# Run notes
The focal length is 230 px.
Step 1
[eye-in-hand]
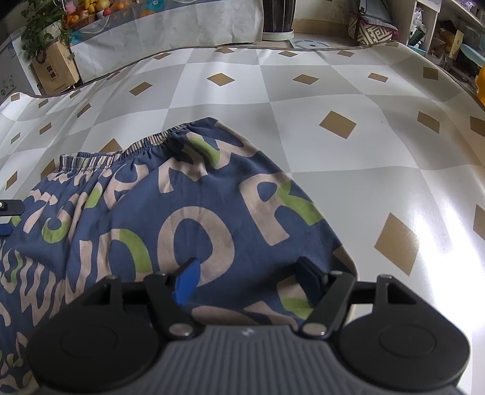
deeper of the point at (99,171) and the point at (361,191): point at (99,171)
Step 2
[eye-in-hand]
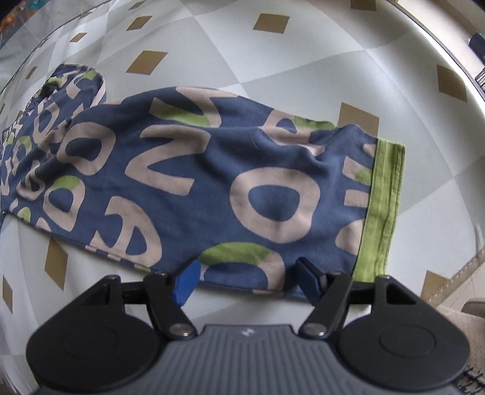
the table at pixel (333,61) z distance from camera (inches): 8
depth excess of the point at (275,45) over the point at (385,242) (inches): 2
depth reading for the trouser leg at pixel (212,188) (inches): 7
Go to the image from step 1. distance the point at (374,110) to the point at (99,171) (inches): 16
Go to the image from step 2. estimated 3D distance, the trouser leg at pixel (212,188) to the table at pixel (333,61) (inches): 8
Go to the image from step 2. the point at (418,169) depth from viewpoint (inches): 7
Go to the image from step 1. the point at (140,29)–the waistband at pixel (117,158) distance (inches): 50
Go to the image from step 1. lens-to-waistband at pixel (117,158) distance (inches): 11
